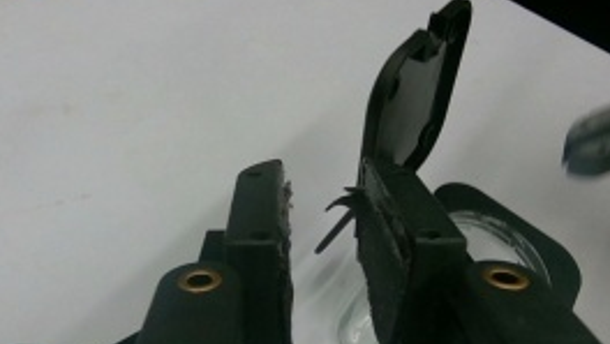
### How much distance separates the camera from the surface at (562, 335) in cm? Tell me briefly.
Measured from the camera, the surface at (562, 335) is 6.3 centimetres away.

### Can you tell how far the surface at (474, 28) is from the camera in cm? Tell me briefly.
The distance from the camera to the surface at (474, 28) is 50.9 centimetres.

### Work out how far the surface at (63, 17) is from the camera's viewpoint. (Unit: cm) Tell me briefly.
The surface at (63, 17) appears at a camera distance of 37.0 centimetres.

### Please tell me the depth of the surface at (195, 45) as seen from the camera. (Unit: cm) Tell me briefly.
Measured from the camera, the surface at (195, 45) is 38.8 centimetres away.

